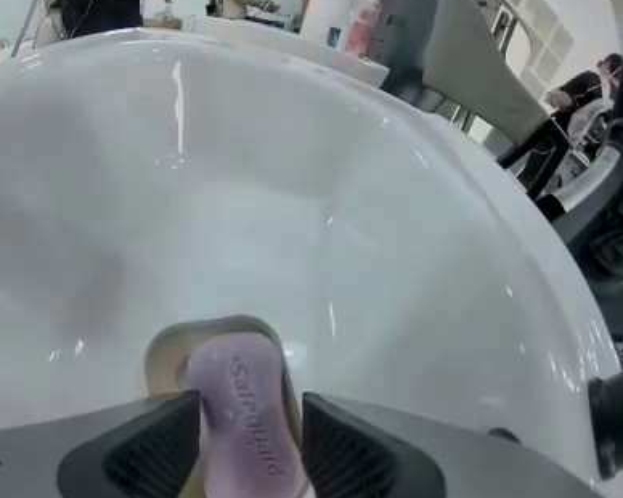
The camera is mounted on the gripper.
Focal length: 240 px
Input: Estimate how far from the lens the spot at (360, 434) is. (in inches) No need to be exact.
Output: 3in.
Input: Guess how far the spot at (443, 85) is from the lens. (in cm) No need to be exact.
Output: I'd estimate 57cm.
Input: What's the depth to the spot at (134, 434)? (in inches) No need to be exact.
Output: Close to 2in.
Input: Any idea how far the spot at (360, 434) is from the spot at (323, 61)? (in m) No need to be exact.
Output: Just about 0.67m.
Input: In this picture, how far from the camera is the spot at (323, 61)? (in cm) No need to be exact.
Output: About 52cm.
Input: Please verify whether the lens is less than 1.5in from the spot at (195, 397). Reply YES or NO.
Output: NO
